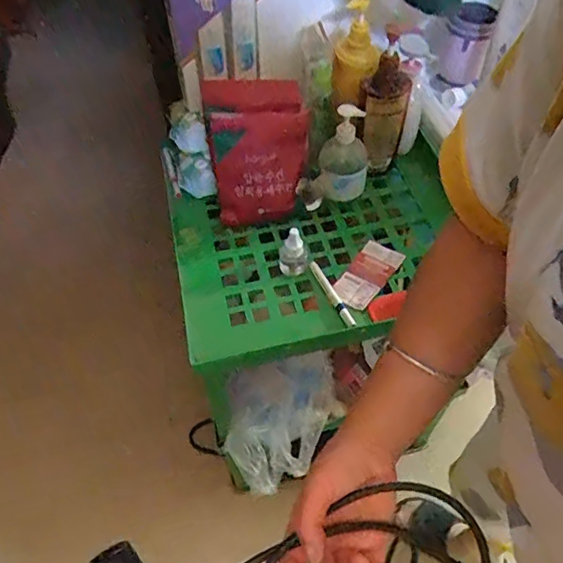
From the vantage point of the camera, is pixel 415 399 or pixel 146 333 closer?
pixel 415 399

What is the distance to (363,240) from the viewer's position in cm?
85.3

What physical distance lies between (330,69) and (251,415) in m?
0.577

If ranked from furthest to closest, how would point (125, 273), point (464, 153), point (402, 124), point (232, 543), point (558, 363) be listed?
point (232, 543) → point (125, 273) → point (402, 124) → point (464, 153) → point (558, 363)

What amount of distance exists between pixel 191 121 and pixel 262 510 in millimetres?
966

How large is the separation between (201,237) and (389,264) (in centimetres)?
30.9

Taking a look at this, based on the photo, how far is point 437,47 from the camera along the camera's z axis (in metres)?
0.863

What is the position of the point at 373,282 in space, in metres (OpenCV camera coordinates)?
(0.142, 0.002, 0.804)

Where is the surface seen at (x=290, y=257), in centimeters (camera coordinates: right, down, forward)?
(1.4, -3.7, 79.2)

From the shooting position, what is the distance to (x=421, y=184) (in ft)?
2.978

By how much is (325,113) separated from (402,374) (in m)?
0.555

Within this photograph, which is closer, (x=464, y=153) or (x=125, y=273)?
(x=464, y=153)

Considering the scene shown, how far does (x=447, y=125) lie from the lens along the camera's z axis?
35.34 inches

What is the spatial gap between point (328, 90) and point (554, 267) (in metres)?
0.654

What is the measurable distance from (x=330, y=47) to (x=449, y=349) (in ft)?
1.986

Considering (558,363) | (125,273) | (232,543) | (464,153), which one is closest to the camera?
(558,363)

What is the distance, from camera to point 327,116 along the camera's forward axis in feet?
2.816

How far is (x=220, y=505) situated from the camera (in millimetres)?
1279

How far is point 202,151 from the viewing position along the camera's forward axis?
91.4 centimetres

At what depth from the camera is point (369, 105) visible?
0.827m

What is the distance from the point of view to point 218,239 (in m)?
0.855

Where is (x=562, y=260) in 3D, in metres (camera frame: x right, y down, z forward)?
(0.144, -0.011, 0.267)

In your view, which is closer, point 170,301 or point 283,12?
point 283,12
